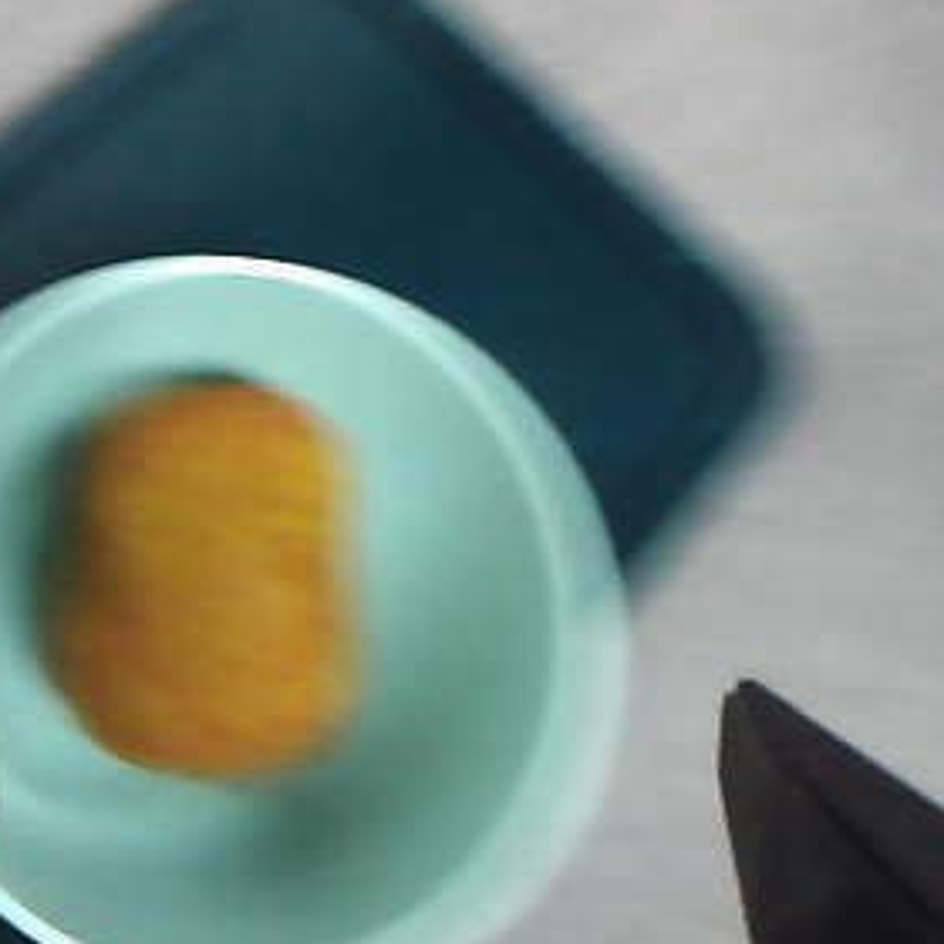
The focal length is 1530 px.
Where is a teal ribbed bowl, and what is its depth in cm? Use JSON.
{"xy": [473, 871], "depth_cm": 25.6}
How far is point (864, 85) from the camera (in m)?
0.399
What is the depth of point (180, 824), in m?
0.282
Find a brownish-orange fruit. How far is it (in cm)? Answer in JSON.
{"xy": [200, 571], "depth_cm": 26.4}
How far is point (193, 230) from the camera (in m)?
0.338
